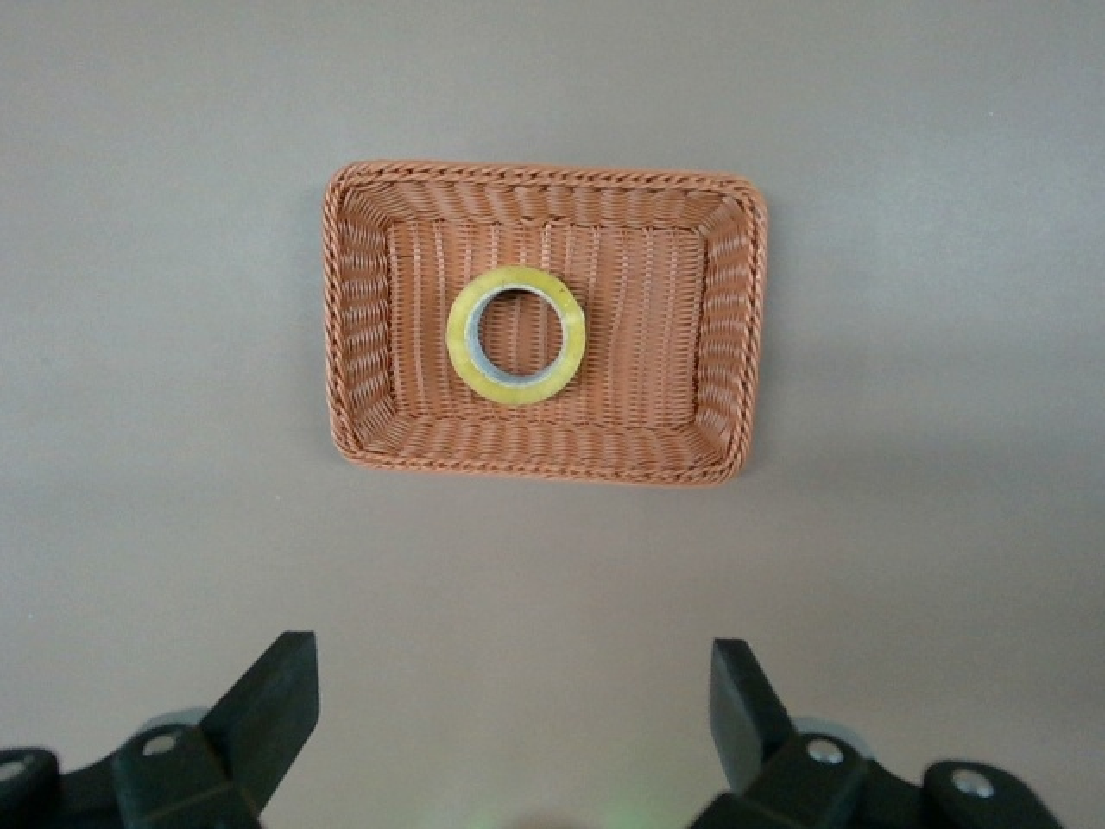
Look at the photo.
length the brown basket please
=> 34.4cm
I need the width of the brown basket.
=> 24.4cm
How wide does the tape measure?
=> 11.2cm
